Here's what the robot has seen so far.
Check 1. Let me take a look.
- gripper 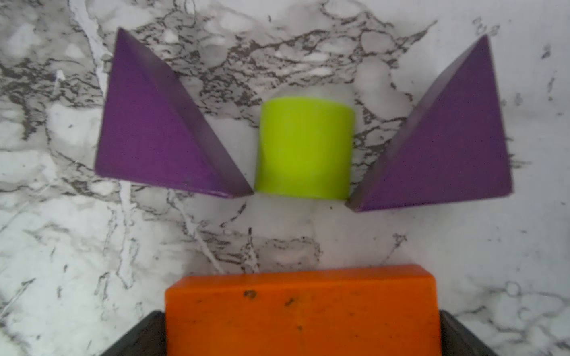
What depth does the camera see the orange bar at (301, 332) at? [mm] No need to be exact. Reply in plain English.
85 mm.

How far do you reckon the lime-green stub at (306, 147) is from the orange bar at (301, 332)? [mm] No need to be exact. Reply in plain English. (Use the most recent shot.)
Close to 54 mm.

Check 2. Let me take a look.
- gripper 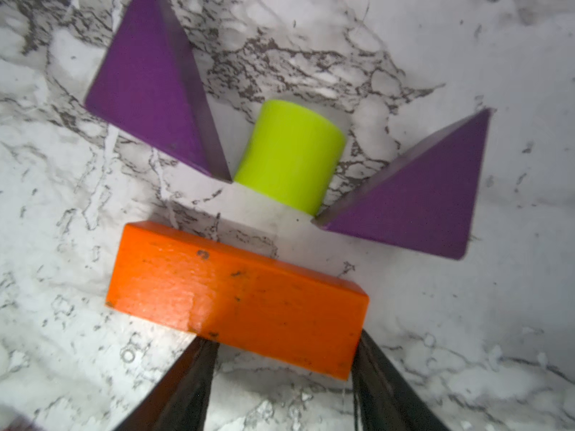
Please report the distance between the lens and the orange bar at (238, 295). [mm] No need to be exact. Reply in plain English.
Maybe 82 mm.

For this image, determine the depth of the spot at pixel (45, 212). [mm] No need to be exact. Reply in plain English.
Close to 98 mm.

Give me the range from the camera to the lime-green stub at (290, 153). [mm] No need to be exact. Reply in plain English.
The camera is 80 mm from the lime-green stub at (290, 153).

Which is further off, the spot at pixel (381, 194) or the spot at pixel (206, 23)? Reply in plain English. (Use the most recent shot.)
Probably the spot at pixel (206, 23).

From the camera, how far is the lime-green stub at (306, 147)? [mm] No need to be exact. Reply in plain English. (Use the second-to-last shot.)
That's 86 mm.

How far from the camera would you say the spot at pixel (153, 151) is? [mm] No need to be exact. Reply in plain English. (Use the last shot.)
Looks like 97 mm.

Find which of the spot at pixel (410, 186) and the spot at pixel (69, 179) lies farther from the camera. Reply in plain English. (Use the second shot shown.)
My answer is the spot at pixel (69, 179).

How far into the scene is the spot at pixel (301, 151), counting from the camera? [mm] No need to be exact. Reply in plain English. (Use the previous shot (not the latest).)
About 87 mm.

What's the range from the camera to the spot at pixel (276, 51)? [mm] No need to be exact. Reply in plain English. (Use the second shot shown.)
I'd estimate 95 mm.

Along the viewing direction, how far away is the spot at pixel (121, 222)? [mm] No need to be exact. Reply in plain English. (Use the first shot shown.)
It's about 112 mm away.

